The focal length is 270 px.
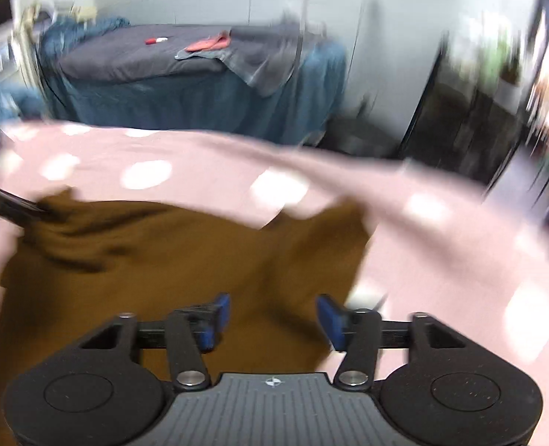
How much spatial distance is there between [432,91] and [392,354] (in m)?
0.766

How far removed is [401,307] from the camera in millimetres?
246

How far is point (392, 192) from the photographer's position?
1.177 feet

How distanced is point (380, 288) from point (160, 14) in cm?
199.5

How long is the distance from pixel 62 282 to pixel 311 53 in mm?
950

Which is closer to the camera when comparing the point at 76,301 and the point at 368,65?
the point at 76,301

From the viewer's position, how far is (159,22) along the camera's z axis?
1373 millimetres

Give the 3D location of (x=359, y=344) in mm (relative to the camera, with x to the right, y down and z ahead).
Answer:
(24, 34, 70)

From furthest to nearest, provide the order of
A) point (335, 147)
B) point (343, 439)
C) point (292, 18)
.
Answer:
point (292, 18)
point (335, 147)
point (343, 439)

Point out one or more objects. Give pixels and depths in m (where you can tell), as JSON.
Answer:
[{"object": "brown garment", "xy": [170, 255]}, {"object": "pink cloth", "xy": [209, 44], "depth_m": 0.724}, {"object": "pink sheet", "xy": [440, 229], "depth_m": 0.291}]

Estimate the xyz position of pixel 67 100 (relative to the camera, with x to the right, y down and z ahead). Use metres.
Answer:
(-1.160, -0.700, 1.122)

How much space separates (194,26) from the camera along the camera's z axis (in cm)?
122.7

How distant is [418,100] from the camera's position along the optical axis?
107.9cm

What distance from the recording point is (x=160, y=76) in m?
0.799

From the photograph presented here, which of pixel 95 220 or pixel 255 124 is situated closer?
pixel 95 220

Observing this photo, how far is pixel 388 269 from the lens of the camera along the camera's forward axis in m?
0.279

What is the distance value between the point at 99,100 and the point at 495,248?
1.499 m

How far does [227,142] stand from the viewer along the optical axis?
444mm
